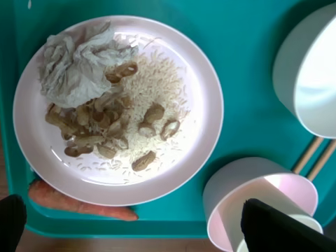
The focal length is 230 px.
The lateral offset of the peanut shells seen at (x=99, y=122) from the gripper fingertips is 28 mm to the left.
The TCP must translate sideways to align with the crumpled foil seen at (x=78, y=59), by 39 mm to the left.
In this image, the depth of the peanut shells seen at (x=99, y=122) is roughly 187 mm.
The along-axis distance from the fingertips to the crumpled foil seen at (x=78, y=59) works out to 94 mm.
